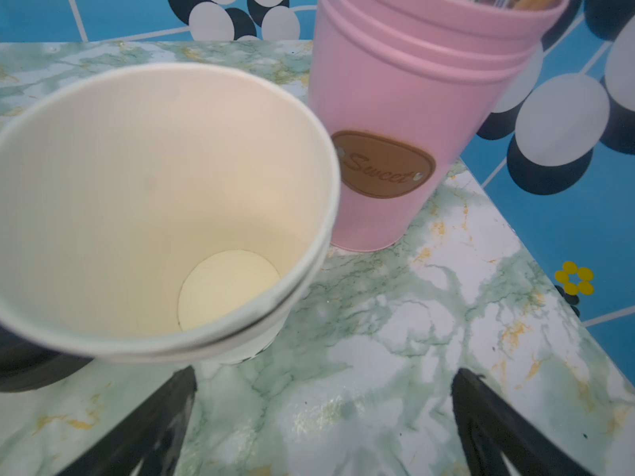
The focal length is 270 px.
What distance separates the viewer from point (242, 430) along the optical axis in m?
0.147

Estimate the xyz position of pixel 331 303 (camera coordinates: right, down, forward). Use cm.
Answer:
(1.1, 4.3, 18.8)

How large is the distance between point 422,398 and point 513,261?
14.2 cm

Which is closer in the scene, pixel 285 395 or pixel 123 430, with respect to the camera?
pixel 123 430

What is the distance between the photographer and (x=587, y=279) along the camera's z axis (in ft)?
0.812

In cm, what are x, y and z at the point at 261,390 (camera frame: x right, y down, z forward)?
(-3.2, 8.3, 15.7)

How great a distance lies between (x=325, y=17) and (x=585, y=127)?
26.5 centimetres

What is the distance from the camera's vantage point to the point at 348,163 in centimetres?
14.1

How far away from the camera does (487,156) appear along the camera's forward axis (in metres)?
0.322

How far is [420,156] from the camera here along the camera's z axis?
0.126 meters

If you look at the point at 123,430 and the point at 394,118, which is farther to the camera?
the point at 394,118

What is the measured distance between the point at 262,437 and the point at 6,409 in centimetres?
13.0

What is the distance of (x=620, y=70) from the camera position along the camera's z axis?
0.659 ft

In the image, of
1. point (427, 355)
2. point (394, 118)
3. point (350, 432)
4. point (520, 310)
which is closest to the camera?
point (394, 118)

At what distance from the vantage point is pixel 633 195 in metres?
0.209

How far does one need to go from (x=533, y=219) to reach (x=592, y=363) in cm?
14.4

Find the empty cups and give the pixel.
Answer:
[143,206]

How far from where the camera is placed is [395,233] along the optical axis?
0.201 m
